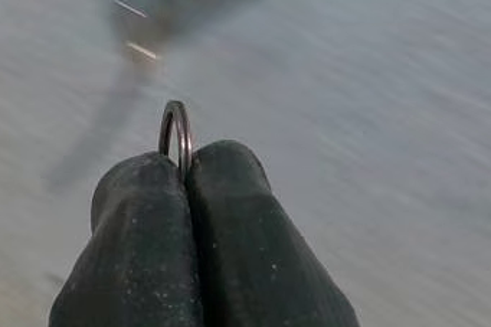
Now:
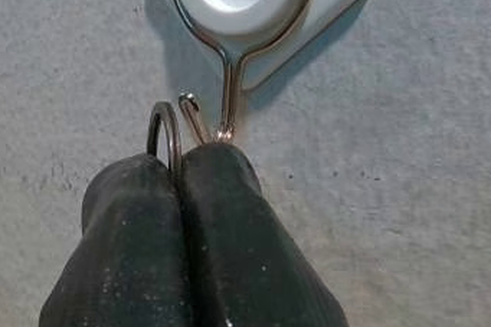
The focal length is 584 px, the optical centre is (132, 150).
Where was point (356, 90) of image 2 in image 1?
[251, 43]
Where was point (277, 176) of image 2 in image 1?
[177, 97]
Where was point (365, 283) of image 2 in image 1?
hidden
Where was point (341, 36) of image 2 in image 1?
[251, 1]
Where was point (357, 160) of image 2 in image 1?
[239, 96]
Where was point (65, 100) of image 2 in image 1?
out of view
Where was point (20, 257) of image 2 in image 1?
out of view
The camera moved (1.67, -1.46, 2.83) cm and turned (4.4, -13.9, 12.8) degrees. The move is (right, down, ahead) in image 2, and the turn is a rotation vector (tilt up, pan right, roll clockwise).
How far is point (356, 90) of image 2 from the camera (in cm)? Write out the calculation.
Same point in image 1: (251, 43)
Lens distortion: small
Corrected for the turn = (251, 43) rotated by (-4.4, 13.9, -12.8) degrees = (381, 41)
Disparity in y = 41 - 90 = -49 px
Pixels from centre = 41 - 150 = -109 px
Depth = (focal length * move down - pixels from centre * move ahead) / disparity = (584 * (-1.46) - (-109) * 2.83) / (-49) = (-852.64 - (-308.47)) / (-49) = -544.17 / (-49) = 11.1 cm
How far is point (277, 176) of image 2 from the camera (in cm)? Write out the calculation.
Same point in image 1: (177, 97)
Lens distortion: small
Corrected for the turn = (177, 97) rotated by (-4.4, 13.9, -12.8) degrees = (315, 115)
Disparity in y = 115 - 176 = -61 px
Pixels from centre = 115 - 150 = -35 px
Depth = (focal length * move down - pixels from centre * move ahead) / disparity = (584 * (-1.46) - (-35) * 2.83) / (-61) = (-852.64 - (-99.05)) / (-61) = -753.59 / (-61) = 12.4 cm
